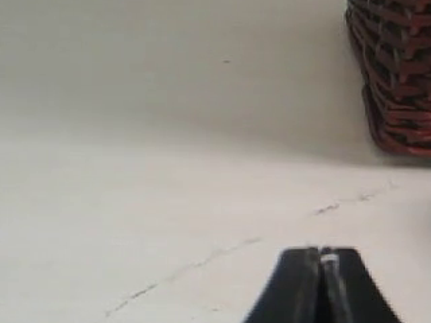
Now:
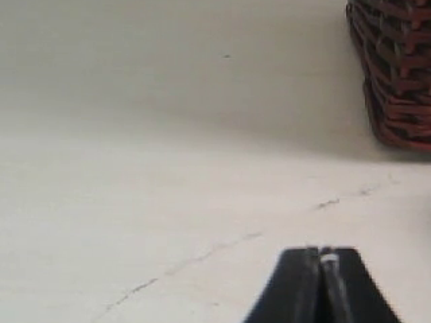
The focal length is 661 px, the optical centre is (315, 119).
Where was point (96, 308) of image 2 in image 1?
[95, 314]
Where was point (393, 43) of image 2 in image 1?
[393, 49]
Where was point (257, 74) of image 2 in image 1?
[257, 80]
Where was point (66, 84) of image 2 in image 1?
[66, 89]
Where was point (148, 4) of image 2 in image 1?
[149, 10]
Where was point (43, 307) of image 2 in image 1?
[43, 312]
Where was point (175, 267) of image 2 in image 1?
[175, 272]
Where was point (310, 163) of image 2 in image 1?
[309, 168]
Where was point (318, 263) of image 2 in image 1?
on the gripper
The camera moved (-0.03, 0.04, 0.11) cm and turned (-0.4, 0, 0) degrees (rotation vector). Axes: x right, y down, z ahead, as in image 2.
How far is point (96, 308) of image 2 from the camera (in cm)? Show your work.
Match in image 1: (95, 314)
Lens distortion: small
With the camera's turn undone = (95, 314) rotated by (0.4, 0, 0) degrees = (95, 309)
Shift in x = 95 - 96 = -1 px, too small to triangulate
Estimated depth ≈ 31.7 cm
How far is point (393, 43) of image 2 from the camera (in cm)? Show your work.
Match in image 1: (393, 49)
Lens distortion: small
With the camera's turn undone = (393, 49) rotated by (0.4, 0, 0) degrees = (393, 44)
Shift in y = 44 - 43 = 1 px, too small to triangulate
Estimated depth ≈ 41.0 cm
